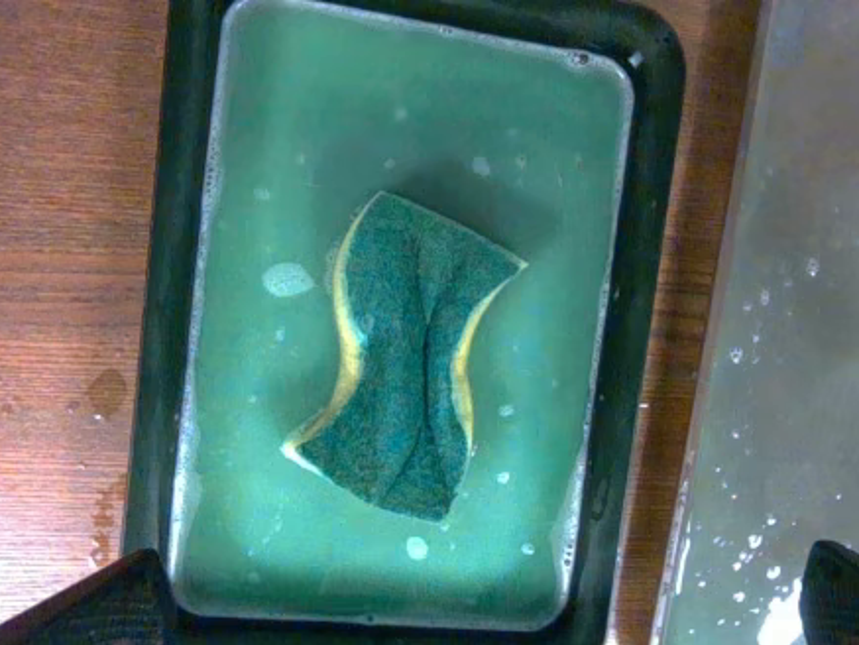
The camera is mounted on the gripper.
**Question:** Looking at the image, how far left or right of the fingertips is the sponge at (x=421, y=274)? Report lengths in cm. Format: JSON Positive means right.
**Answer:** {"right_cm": -2.9}

